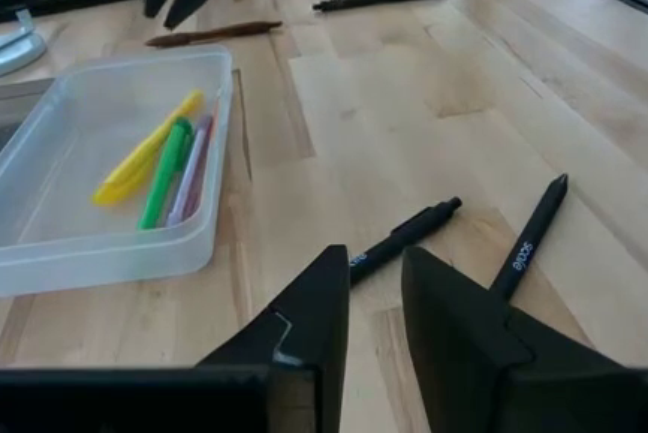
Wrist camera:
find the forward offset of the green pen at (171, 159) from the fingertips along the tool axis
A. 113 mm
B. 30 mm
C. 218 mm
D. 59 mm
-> C
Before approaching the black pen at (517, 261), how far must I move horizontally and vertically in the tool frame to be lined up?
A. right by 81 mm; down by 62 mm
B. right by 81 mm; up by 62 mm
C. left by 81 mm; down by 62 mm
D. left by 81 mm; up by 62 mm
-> A
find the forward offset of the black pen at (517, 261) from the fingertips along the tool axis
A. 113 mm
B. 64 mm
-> A
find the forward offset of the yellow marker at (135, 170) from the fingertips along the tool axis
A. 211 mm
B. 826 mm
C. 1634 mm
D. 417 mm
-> A
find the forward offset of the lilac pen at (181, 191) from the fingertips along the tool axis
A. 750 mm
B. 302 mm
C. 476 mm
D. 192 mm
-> D
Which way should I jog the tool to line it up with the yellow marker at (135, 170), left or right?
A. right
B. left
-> B
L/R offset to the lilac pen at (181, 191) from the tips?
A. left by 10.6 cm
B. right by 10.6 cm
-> A
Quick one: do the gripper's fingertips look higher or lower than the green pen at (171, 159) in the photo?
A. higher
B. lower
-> B
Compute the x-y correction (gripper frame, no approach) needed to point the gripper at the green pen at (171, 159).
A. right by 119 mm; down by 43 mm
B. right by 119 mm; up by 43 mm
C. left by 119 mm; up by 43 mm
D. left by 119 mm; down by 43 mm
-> D
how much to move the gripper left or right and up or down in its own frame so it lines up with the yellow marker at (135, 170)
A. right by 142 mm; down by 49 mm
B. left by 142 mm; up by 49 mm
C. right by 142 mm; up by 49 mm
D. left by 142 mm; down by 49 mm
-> D
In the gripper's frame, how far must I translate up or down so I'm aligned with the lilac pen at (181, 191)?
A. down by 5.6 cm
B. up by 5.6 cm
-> A
